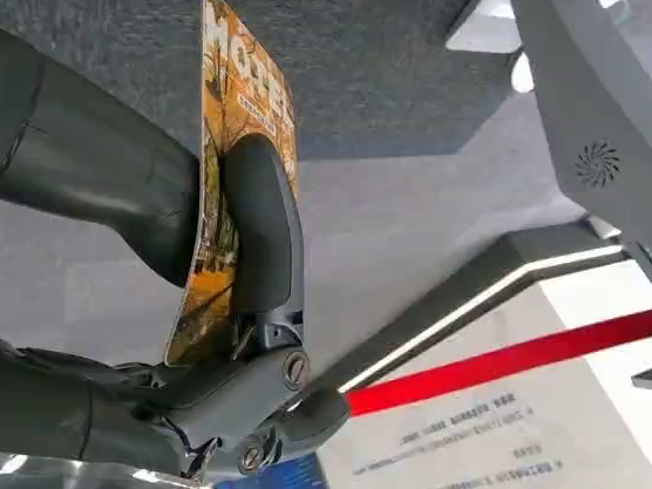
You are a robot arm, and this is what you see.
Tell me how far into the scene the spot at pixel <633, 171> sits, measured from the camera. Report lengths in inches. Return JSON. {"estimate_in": 43.5}
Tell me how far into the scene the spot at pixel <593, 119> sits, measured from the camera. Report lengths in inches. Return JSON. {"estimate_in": 45.0}
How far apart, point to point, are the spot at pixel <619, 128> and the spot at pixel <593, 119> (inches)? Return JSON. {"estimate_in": 2.3}
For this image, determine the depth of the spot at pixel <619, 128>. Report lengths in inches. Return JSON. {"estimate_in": 43.5}
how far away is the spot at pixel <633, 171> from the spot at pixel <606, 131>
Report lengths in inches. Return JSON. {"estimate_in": 3.9}
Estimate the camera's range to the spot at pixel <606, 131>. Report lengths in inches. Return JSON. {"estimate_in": 44.3}
